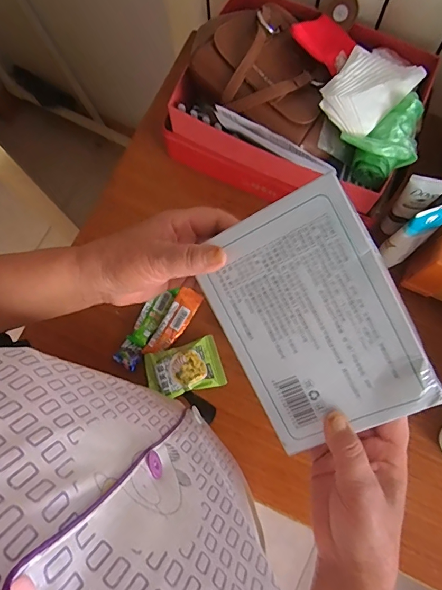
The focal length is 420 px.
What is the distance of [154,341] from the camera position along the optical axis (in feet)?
1.77

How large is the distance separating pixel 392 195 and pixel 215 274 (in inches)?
12.68

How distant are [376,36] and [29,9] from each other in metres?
1.14

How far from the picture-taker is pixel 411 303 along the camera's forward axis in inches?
22.45

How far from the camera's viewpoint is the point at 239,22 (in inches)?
18.79

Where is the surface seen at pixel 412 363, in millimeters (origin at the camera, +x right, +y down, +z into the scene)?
(134, 48, 293)

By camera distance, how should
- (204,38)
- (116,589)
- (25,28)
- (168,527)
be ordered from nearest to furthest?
(116,589)
(168,527)
(204,38)
(25,28)

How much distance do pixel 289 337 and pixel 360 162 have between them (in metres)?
0.27

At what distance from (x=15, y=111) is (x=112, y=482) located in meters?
1.63

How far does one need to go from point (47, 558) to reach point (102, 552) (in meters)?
0.03

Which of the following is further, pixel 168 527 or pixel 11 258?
pixel 11 258

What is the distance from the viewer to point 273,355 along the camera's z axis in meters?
0.32

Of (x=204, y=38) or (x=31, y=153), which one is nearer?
(x=204, y=38)

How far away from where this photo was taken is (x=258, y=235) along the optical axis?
308 millimetres

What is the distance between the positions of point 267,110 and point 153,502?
0.41 m

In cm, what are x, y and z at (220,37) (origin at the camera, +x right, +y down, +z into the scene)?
(0.0, -29.2, 47.6)

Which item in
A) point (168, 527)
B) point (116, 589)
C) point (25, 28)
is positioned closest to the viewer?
point (116, 589)

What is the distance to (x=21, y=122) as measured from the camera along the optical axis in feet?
5.06

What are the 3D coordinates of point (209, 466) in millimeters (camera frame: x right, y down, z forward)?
(-8, 121, 296)

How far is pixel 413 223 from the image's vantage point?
0.44 m

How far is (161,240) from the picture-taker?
324 mm

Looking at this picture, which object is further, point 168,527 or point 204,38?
point 204,38

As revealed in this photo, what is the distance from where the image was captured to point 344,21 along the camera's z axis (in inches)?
20.93
